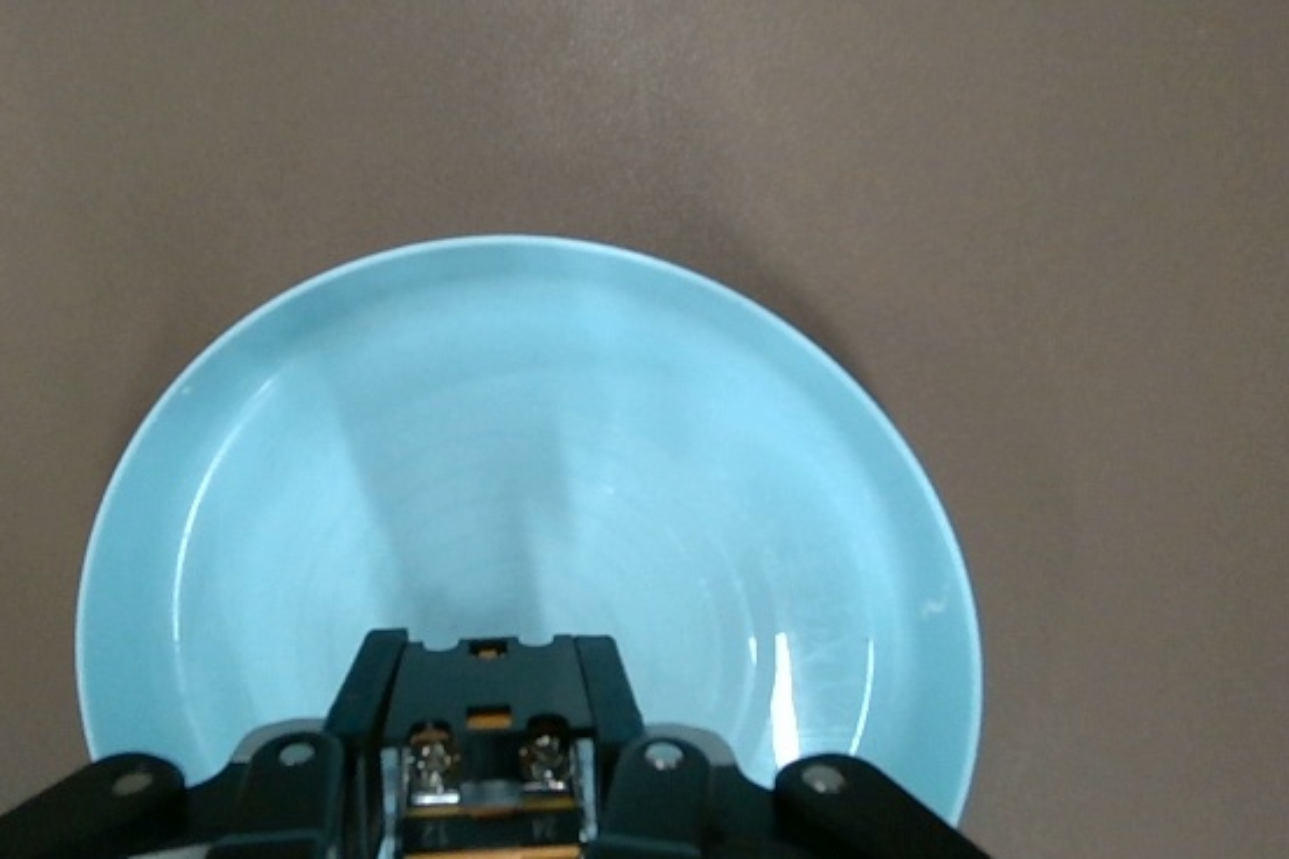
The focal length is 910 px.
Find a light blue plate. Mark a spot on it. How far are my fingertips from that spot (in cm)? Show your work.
Where the fingertips would meet: at (492, 716), depth: about 16.4 cm
Light blue plate: at (491, 435), depth: about 19.3 cm
Forward = object depth - fingertip depth = 19.3 - 16.4 = 2.9 cm
Right of the fingertips: about -0.2 cm
Down from the fingertips: about -4.9 cm
Total distance = sqrt(forward^2 + right^2 + down^2) = sqrt(2.9^2 + (-0.2)^2 + (-4.9)^2) = 5.7 cm
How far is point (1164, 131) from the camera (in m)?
0.178
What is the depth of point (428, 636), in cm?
20.0
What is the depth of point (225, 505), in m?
0.197
